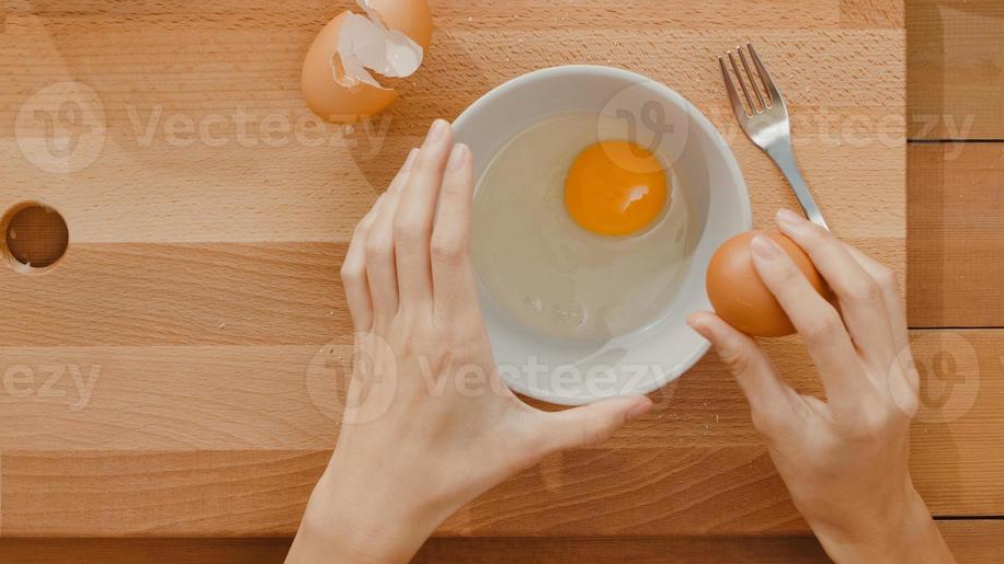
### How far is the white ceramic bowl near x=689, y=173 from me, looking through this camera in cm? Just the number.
58.2

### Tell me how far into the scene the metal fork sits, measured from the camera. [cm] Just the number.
59.7

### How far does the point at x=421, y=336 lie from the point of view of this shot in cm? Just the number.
53.0

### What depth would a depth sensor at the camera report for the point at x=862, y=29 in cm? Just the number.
60.2

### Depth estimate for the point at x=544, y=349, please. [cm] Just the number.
57.7

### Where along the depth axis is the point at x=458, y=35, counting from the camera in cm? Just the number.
60.2

